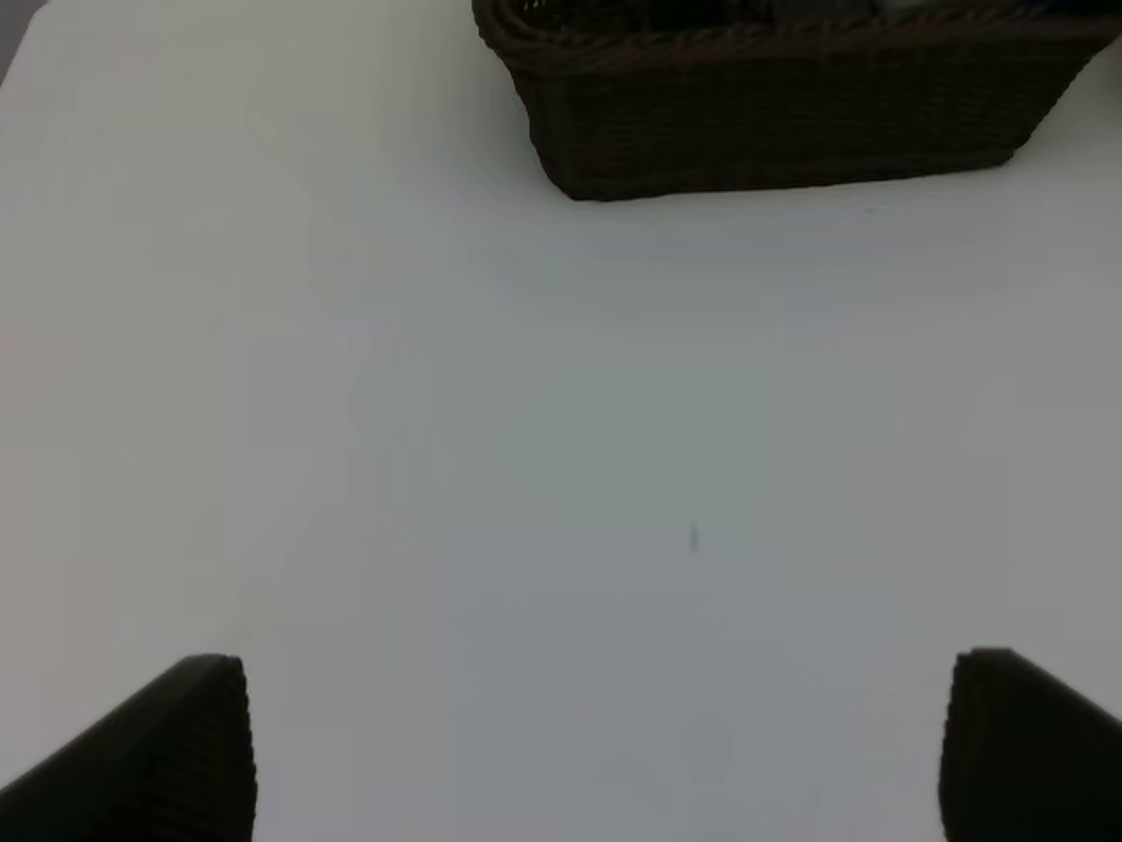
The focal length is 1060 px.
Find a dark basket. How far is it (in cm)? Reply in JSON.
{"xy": [772, 125], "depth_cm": 48.2}
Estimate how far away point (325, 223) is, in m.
0.515
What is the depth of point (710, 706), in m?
0.383
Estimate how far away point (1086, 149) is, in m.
0.548
